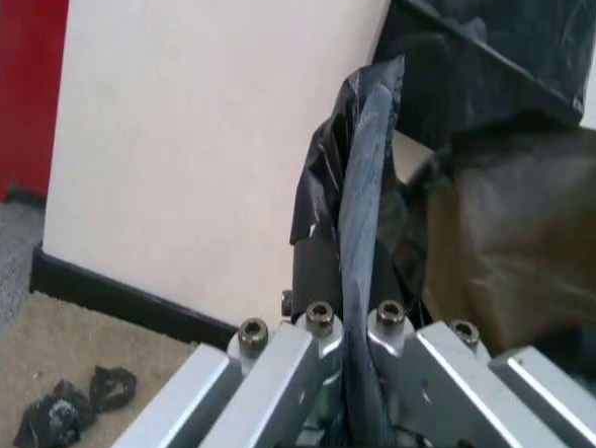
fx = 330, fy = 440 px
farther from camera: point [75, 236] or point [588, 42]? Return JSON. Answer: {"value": "point [75, 236]"}
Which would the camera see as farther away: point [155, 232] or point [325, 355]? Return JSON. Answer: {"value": "point [155, 232]"}
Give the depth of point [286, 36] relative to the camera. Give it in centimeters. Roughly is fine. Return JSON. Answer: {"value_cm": 46}
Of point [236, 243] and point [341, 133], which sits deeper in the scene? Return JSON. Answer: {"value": "point [236, 243]"}
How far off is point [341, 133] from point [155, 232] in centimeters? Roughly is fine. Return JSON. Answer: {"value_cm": 47}
